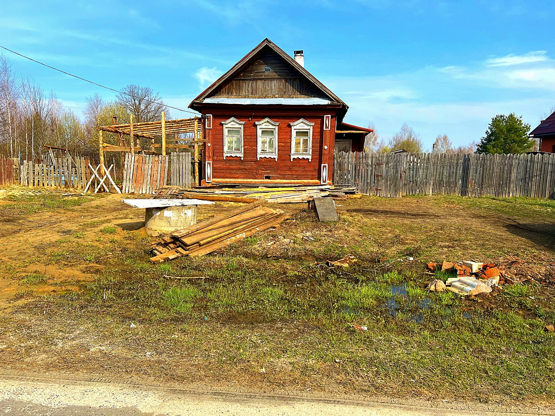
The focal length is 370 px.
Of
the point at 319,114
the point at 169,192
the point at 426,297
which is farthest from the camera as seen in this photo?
the point at 319,114

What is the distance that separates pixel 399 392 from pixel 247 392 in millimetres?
1237

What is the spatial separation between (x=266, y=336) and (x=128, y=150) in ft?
52.5

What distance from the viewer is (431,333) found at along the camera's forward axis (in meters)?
4.08

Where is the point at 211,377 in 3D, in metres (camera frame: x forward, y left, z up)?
(3.21, 0.57, -1.47)

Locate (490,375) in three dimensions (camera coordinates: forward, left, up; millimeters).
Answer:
(3229, -1863, -1469)

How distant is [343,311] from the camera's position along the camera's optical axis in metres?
4.70

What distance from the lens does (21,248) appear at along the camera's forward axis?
761 cm

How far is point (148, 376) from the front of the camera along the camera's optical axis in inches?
127

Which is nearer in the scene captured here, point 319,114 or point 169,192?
point 169,192

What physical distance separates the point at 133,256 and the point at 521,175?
17755 millimetres

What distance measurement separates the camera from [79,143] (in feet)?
118

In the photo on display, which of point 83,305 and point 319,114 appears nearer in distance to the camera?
point 83,305

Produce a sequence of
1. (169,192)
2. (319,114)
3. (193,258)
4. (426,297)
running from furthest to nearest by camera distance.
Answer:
(319,114)
(169,192)
(193,258)
(426,297)

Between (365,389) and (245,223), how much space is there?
19.0 feet

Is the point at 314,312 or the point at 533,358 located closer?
the point at 533,358

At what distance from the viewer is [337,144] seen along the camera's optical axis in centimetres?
2247

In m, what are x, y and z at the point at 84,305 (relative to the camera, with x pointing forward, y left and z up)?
(4.84, 2.53, -1.28)

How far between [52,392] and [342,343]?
2624mm

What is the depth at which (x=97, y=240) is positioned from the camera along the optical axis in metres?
8.31

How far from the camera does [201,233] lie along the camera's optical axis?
24.8 ft

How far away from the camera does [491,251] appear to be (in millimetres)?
7434

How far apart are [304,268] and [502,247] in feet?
14.4
